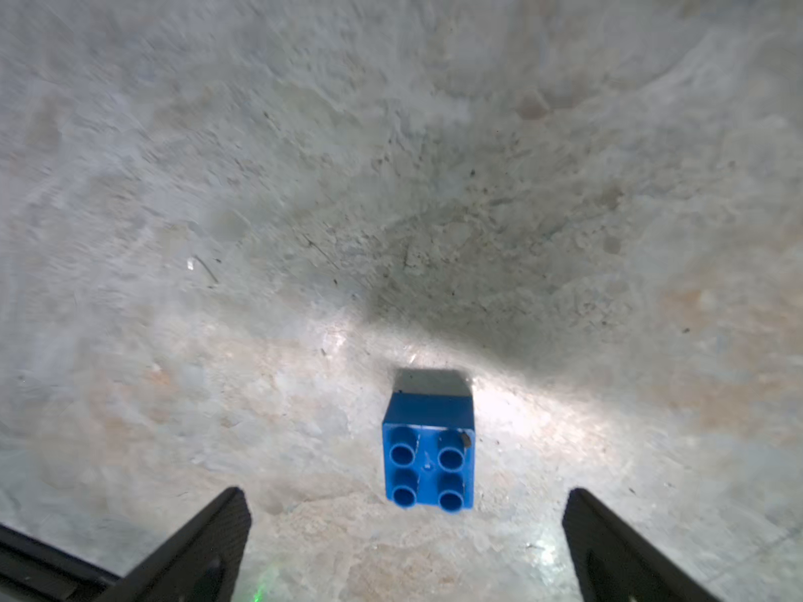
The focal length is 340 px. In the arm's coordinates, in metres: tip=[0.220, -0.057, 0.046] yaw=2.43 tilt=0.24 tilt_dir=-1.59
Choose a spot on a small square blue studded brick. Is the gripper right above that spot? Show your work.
Small square blue studded brick: pixel (429, 459)
Where the gripper would land: (413, 454)
Offset right in the picture ≈ 0.005 m
Offset up in the picture ≈ -0.003 m
Picture right, in the arm's axes = (cos(yaw), sin(yaw)) = (cos(2.43), sin(2.43)) = (-0.757, 0.653)
Picture up, in the arm's axes = (-sin(yaw), cos(yaw)) = (-0.653, -0.757)
Move = offset right × picture right + offset up × picture up = 0.005 × (-0.757, 0.653) + (-0.003) × (-0.653, -0.757) = (-0.002, 0.006) m
Goal = tip + move = (0.220, -0.057) + (-0.002, 0.006) = (0.218, -0.051) m
Distance to move = √((-0.002)² + 0.006²) = 0.006 m
Lined up (within 0.02 m)? 0.006 < 0.02, so yes
